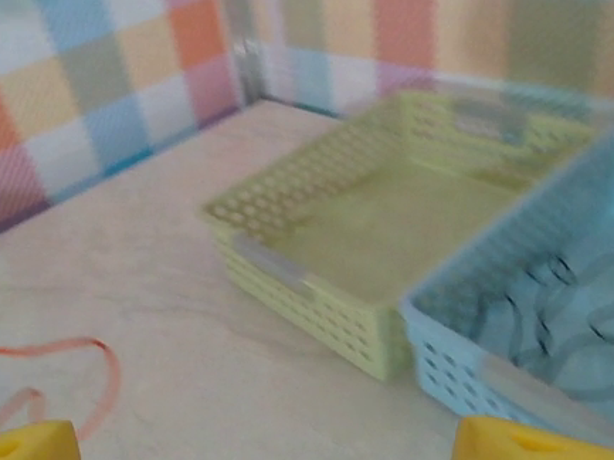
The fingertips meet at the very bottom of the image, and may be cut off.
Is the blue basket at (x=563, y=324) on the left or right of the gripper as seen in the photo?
right
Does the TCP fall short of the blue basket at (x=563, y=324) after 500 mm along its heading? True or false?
false
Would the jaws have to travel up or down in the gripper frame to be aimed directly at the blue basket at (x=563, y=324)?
down
